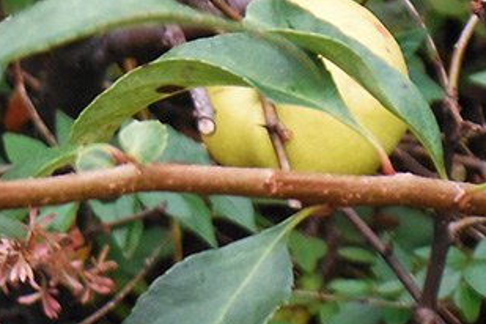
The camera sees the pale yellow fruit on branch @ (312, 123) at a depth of 0.450 meters.
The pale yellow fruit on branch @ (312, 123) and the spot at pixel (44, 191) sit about 0.142 meters from each other.
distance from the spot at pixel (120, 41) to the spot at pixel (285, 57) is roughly 0.219 meters
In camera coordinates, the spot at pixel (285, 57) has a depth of 0.370 meters.
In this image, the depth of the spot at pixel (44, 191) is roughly 0.319 meters.
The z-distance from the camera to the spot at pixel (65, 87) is 0.615 meters.
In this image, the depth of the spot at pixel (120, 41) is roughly 0.578 meters.
